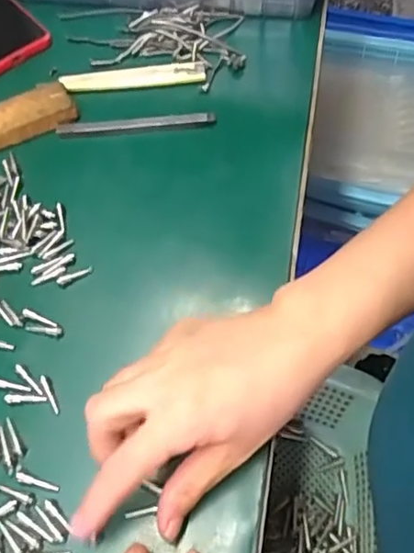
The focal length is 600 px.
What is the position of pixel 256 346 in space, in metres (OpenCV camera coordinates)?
(0.026, 0.036, 0.324)

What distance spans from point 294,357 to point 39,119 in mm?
271

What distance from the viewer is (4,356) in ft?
1.26

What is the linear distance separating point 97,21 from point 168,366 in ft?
1.16

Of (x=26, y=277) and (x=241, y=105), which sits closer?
(x=26, y=277)

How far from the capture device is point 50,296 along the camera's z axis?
404mm

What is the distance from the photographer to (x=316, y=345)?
32.6 centimetres

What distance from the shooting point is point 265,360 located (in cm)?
32.0

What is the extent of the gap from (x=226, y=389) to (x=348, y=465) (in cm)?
22.4

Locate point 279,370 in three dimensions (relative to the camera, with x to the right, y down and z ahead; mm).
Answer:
(37, 48, 320)

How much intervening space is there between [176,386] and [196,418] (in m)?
0.02

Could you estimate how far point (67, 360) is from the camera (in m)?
0.39

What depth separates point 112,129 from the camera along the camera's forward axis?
46.3 centimetres

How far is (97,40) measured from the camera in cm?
51.3

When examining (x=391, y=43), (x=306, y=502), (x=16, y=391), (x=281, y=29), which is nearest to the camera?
(x=16, y=391)

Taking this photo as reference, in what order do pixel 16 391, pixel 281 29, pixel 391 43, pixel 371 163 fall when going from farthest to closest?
pixel 391 43 → pixel 371 163 → pixel 281 29 → pixel 16 391

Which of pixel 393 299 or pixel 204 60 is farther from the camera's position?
pixel 204 60

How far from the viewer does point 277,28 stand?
0.53 metres

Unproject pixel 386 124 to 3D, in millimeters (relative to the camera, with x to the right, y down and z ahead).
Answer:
(244, -206, 807)

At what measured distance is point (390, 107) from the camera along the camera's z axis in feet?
2.75

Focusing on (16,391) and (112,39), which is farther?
(112,39)

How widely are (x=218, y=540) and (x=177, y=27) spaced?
395 mm

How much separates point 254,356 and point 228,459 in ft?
0.18
